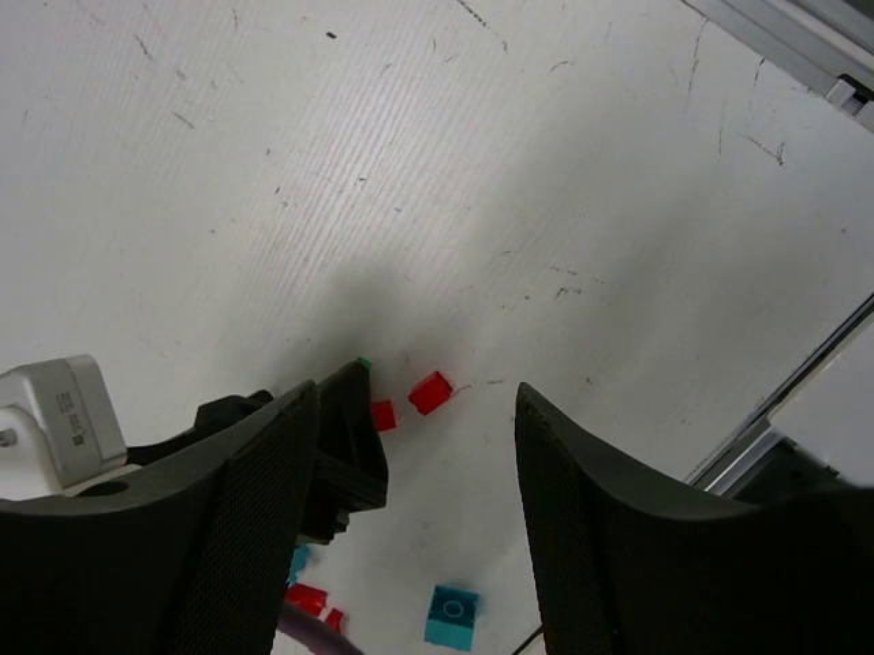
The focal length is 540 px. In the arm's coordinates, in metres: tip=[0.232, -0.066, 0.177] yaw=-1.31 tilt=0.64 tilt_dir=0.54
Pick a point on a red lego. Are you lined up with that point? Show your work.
Red lego: pixel (432, 392)
Spot straight below the gripper: (486, 288)
Gap right in the picture ~ -0.029 m
Gap up in the picture ~ -0.061 m
Picture right, in the arm's axes = (cos(yaw), sin(yaw)) = (cos(-1.31), sin(-1.31)) = (0.258, -0.966)
Picture up, in the arm's axes = (-sin(yaw), cos(yaw)) = (0.966, 0.258)
Move = gap right * picture right + gap up * picture up = -0.029 * (0.258, -0.966) + (-0.061) * (0.966, 0.258) = (-0.066, 0.012) m
Target = tip + move = (0.232, -0.066) + (-0.066, 0.012) = (0.166, -0.054) m
Distance to move = sqrt((-0.066)**2 + 0.012**2) = 0.067 m
Lined up (within 0.02 m)? 0.067 >= 0.02, so no
